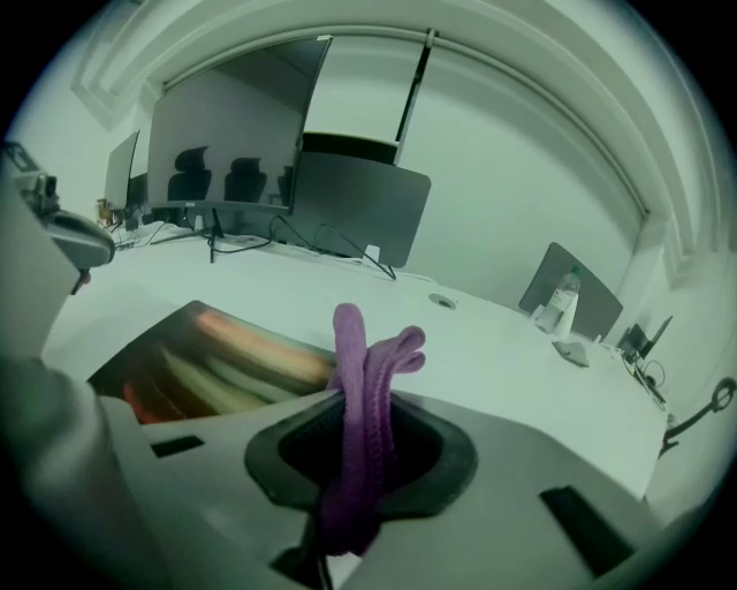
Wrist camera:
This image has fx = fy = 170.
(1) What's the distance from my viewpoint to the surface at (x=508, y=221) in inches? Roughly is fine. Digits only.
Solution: 23
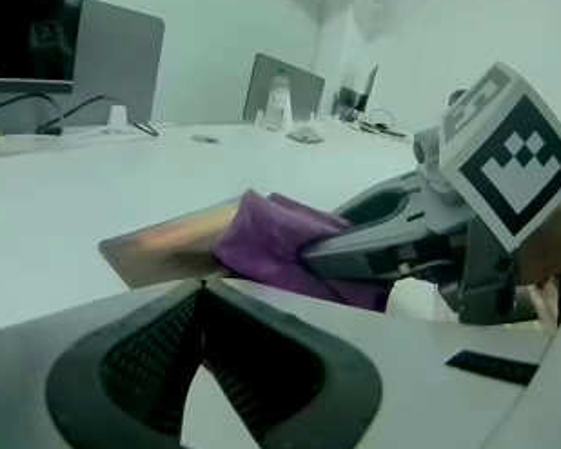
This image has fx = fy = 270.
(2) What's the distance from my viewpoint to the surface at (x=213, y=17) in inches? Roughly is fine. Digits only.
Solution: 34
